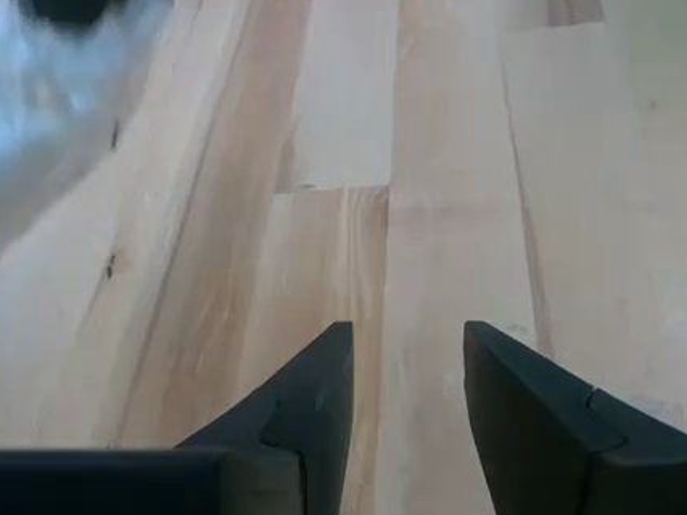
the point at x=346, y=139 range from camera	20.4 cm
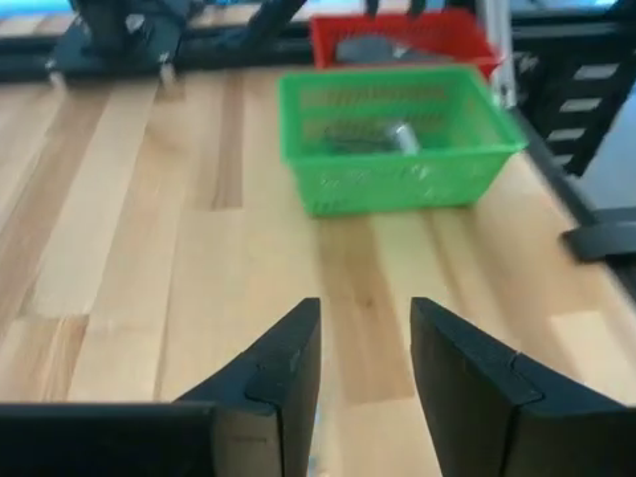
the point at x=403, y=171 range from camera	26.8 cm
